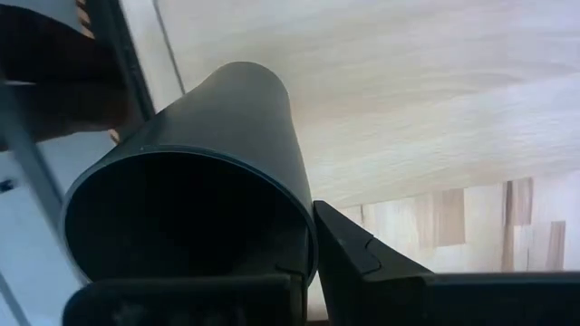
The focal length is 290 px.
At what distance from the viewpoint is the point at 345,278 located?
0.235ft

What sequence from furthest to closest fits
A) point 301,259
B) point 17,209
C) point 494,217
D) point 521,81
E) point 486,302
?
point 17,209
point 494,217
point 521,81
point 301,259
point 486,302

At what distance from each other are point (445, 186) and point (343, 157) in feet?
0.273

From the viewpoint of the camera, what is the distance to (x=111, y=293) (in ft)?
0.113

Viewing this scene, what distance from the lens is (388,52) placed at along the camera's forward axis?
20.8cm

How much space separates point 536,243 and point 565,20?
0.202 metres

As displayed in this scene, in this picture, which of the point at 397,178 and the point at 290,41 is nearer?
the point at 290,41

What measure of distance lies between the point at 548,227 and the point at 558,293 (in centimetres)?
32.3

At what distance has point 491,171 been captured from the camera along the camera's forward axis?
0.224 m

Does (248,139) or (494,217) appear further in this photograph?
(494,217)

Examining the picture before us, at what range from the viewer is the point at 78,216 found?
8.8 cm

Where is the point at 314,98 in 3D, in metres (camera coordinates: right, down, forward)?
(0.020, -0.049, 0.224)

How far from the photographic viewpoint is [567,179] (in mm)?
260

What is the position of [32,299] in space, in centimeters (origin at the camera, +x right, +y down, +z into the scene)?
(-126.6, 67.7, 144.7)

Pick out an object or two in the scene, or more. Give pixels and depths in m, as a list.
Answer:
- black cup [195, 172]: 0.156 m

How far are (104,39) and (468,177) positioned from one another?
1.088 feet

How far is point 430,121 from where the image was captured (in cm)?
21.9

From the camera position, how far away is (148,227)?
12.6cm
